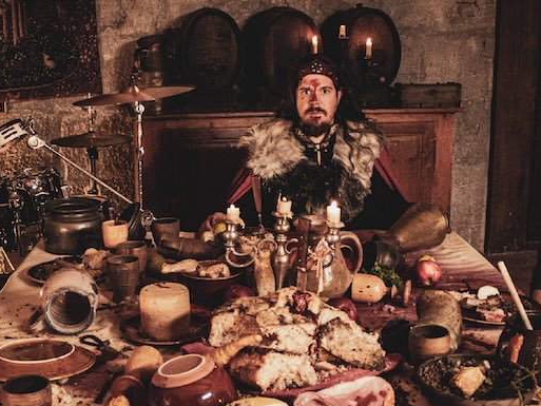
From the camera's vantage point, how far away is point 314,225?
8.15 ft

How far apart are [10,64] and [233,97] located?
190 cm

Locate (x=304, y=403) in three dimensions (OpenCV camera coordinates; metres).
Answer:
(0.08, 0.51, 1.74)

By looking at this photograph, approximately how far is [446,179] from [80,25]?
3344mm

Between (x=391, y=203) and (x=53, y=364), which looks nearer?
(x=53, y=364)

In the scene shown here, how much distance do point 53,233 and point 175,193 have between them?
2329 millimetres

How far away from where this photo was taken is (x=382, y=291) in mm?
2630

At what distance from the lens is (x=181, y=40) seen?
562 cm

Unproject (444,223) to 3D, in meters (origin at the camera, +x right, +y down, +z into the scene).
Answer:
(0.81, 0.10, 3.30)

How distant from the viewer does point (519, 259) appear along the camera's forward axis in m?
6.70

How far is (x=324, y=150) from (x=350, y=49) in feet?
6.44

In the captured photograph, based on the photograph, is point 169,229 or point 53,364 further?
point 169,229

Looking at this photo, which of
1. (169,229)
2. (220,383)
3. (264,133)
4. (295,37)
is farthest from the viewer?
(295,37)

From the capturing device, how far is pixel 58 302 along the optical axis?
2.44 m

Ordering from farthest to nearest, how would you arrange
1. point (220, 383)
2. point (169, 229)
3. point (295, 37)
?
point (295, 37), point (169, 229), point (220, 383)

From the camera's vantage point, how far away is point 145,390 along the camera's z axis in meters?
1.84

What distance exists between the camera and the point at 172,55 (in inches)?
231

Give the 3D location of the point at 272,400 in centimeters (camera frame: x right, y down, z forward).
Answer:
(0, 49, 170)

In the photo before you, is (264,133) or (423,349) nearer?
(423,349)

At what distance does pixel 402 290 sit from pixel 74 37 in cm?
421

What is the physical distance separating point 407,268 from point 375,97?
10.3ft

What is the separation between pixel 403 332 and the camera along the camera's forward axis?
7.13 ft

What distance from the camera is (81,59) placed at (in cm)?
591
